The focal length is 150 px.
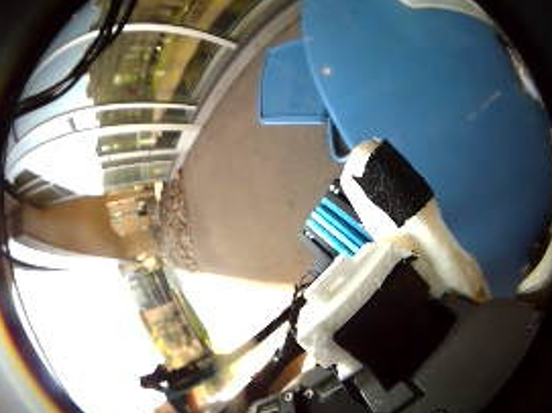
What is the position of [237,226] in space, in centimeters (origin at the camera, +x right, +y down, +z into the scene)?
(-52.6, 27.7, 207.6)

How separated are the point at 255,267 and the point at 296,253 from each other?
78.6 cm

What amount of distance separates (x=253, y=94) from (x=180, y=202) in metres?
3.535

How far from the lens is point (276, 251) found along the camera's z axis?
164.0 cm

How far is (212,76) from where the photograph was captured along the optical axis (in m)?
1.442

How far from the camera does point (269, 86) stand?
0.711 metres

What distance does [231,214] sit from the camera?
2.136 m

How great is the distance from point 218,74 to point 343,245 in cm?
210.0

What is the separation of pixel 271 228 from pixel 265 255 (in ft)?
1.240

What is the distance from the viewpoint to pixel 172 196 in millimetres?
4236

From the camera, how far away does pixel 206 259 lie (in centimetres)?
334.3

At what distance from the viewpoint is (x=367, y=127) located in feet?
0.687

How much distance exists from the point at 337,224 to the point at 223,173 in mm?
2031

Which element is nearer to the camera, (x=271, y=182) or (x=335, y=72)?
(x=335, y=72)

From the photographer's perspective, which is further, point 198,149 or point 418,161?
point 198,149

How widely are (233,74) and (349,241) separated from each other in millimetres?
2115

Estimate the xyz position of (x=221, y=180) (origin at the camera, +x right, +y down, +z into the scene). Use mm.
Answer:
(-794, -381, 2165)

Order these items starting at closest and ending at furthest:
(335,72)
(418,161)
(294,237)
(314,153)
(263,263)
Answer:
(418,161), (335,72), (314,153), (294,237), (263,263)

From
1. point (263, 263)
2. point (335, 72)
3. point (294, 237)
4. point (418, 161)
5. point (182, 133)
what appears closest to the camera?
point (418, 161)

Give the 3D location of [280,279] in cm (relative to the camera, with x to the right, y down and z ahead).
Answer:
(4.4, 84.2, 168.6)

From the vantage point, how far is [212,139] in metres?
2.155

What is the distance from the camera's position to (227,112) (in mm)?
1794

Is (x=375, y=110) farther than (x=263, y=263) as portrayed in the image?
No
